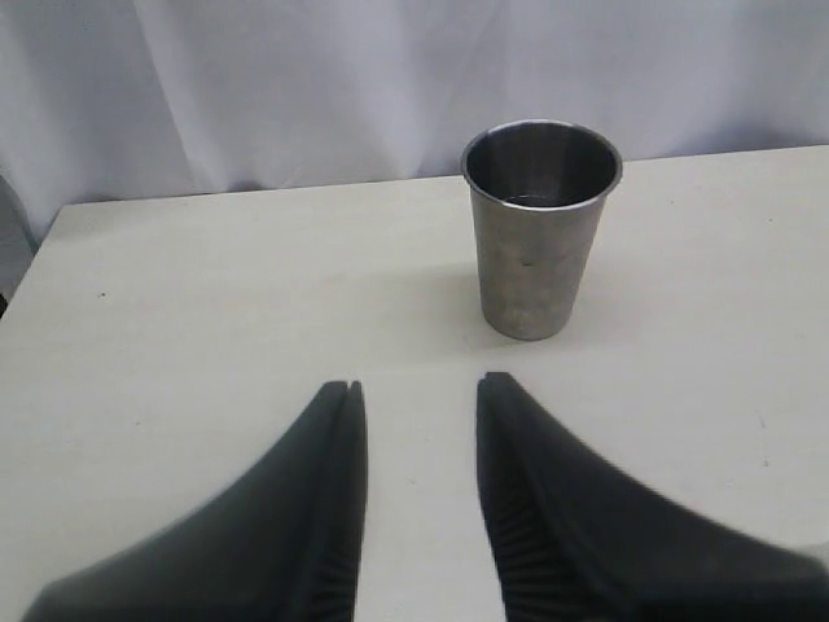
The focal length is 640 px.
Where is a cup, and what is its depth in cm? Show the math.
Position in the image: (539, 175)
Edges: (485, 319), (557, 122)
Size in pixels = sqrt((557 - 485)^2 + (319 - 122)^2) = 210 px
Physical size ≈ 13.8 cm
Depth = focal length * physical size / size in pixels = 640 * 13.8 / 210 = 42.1 cm
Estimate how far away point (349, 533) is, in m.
0.100
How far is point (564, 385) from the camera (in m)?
0.407
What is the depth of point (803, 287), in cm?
46.3
